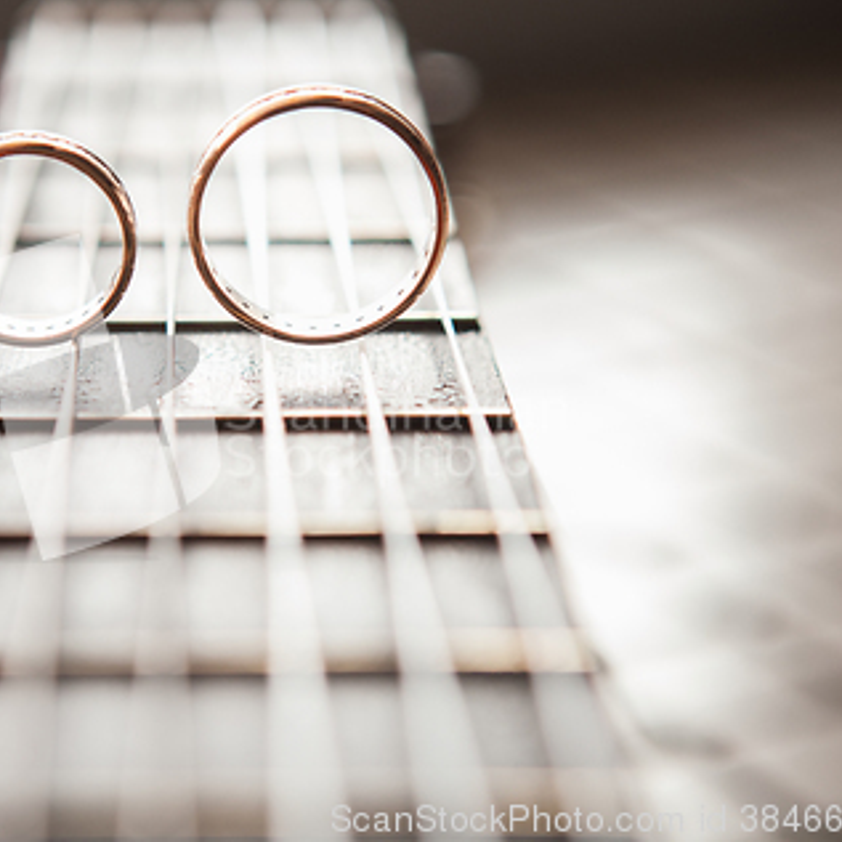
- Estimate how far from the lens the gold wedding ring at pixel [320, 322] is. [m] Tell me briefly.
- The z-distance from the camera to the gold wedding ring at pixel [320, 322] is 0.113m.
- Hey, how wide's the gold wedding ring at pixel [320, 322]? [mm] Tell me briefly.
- The span of the gold wedding ring at pixel [320, 322] from edge to edge is 21mm.
